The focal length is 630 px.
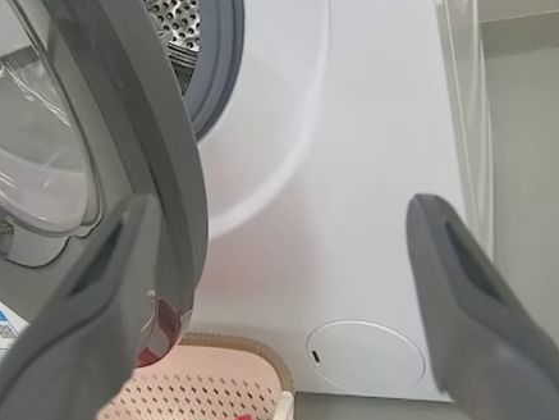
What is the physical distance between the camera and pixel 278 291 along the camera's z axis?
52.3 cm

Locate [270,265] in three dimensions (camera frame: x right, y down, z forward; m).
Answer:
(-0.007, 0.043, 0.507)

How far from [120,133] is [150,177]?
2.2cm

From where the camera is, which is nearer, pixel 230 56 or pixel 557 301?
pixel 230 56

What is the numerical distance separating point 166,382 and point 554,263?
1.321 feet

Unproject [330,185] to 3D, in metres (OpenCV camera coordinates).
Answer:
(0.036, -0.018, 0.439)

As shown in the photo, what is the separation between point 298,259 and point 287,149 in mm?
95

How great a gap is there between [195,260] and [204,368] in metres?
0.307

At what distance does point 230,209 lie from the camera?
0.501 meters

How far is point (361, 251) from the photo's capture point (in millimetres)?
468

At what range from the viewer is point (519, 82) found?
3.117 feet

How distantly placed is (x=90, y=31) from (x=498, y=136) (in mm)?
740

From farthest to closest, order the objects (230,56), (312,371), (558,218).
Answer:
(558,218), (312,371), (230,56)

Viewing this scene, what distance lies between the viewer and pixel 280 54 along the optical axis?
15.88 inches

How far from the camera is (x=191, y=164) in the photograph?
10.14 inches

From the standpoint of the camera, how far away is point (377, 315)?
1.660ft

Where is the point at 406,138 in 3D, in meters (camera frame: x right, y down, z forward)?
(0.080, -0.045, 0.395)

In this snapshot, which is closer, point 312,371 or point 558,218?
point 312,371

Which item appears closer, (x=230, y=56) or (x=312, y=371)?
(x=230, y=56)

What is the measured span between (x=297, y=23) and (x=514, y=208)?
0.455 m

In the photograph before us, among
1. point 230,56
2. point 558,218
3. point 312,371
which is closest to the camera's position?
point 230,56

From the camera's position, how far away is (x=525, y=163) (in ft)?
2.617

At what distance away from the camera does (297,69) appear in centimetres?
40.5
